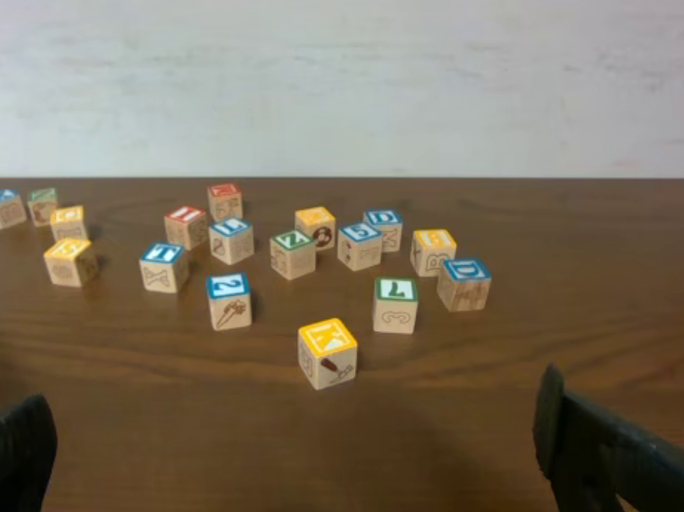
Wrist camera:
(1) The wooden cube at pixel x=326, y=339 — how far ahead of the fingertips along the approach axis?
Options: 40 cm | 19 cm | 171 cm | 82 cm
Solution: 19 cm
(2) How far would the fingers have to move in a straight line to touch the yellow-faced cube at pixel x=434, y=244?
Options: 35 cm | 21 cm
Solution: 35 cm
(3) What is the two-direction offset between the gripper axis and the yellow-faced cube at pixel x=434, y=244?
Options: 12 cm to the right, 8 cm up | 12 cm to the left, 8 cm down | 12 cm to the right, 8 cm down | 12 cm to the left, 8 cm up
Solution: 12 cm to the right, 8 cm down
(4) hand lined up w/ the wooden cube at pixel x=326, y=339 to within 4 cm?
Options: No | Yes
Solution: No
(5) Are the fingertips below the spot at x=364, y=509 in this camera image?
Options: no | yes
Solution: no
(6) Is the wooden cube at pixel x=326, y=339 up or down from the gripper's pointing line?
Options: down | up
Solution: down
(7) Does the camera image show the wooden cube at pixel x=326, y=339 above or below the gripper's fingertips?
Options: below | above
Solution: above
